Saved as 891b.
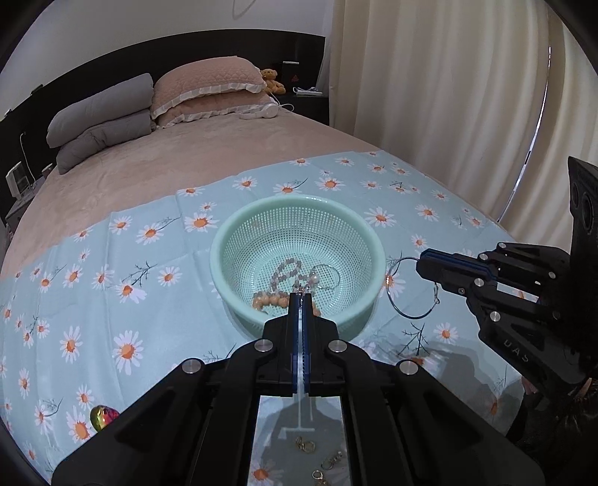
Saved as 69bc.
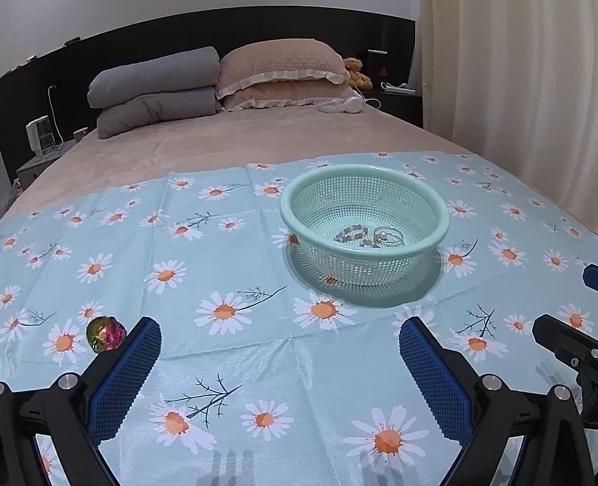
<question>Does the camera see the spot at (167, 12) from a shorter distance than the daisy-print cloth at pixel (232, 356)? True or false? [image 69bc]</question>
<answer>false</answer>
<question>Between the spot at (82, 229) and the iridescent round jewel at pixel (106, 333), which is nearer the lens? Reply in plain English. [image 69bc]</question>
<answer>Out of the iridescent round jewel at pixel (106, 333) and the spot at (82, 229), closest to the camera is the iridescent round jewel at pixel (106, 333).</answer>
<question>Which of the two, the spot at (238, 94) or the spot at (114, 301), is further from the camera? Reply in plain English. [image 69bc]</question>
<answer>Ranking the spot at (238, 94) and the spot at (114, 301) by depth, the farther comes out as the spot at (238, 94).</answer>
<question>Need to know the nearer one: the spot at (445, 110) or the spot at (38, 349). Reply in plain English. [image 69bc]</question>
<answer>Between the spot at (445, 110) and the spot at (38, 349), the one closer to the camera is the spot at (38, 349).</answer>
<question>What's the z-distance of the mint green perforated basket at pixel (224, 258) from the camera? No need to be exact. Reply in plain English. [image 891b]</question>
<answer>The picture puts the mint green perforated basket at pixel (224, 258) at a depth of 0.27 m.</answer>
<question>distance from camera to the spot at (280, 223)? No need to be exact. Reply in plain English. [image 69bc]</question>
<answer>The estimated depth of the spot at (280, 223) from the camera is 0.44 m.</answer>
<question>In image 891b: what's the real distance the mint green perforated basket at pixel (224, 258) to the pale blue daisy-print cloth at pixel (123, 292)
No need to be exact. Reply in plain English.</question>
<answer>The pale blue daisy-print cloth at pixel (123, 292) lies at a distance from the mint green perforated basket at pixel (224, 258) of about 0.18 m.</answer>
